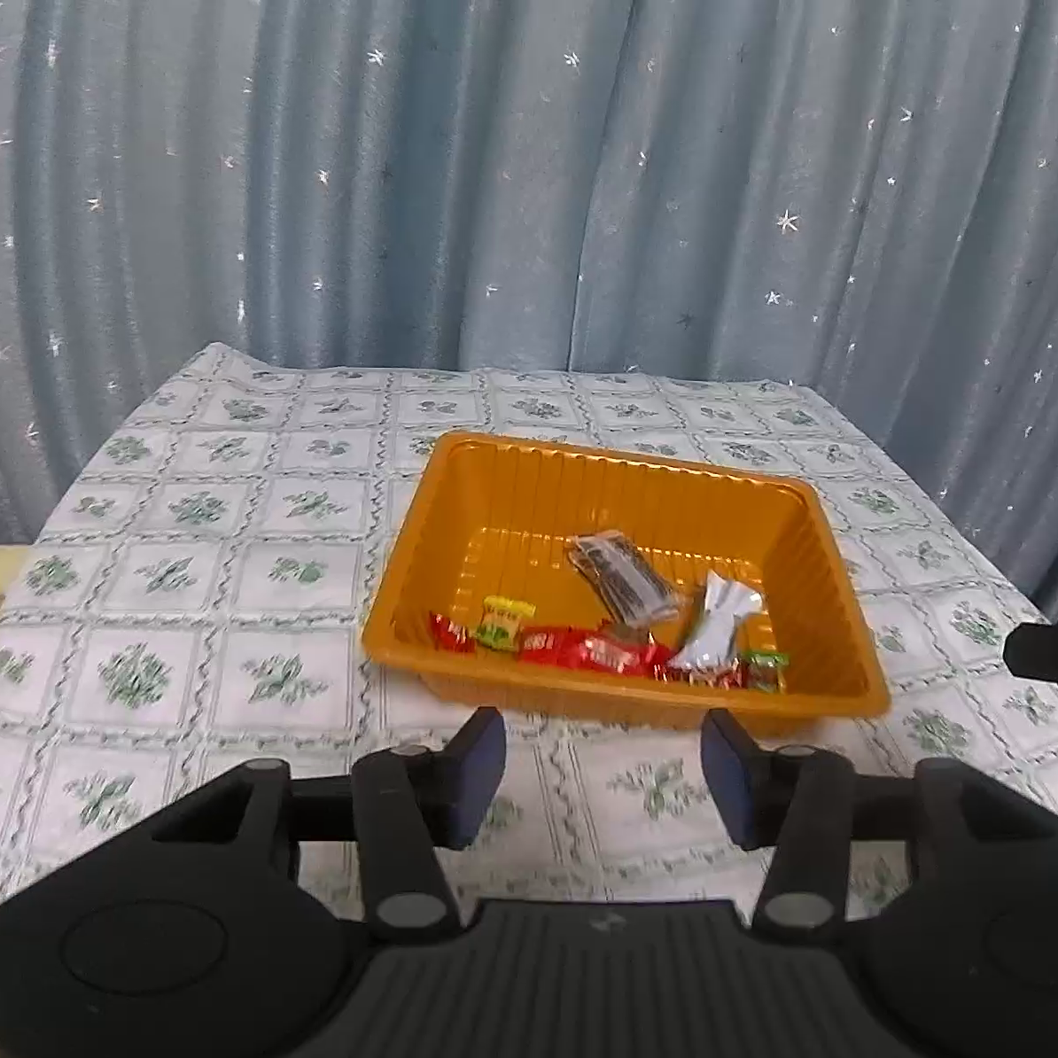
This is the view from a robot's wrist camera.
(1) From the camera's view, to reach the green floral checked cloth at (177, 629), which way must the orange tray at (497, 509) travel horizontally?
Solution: Left
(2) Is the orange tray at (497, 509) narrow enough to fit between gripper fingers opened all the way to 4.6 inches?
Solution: No
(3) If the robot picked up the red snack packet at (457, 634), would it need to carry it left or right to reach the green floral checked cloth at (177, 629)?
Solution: Left
